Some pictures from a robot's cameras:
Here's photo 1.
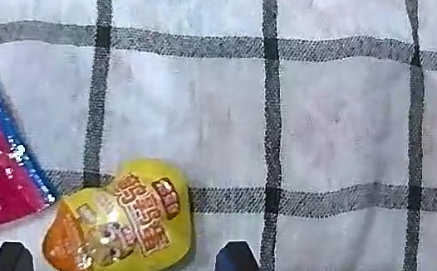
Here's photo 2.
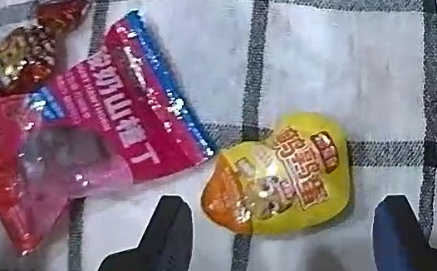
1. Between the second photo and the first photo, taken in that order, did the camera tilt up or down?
Up.
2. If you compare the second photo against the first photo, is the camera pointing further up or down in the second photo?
Down.
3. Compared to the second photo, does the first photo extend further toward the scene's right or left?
Right.
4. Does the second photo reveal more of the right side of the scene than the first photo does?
No.
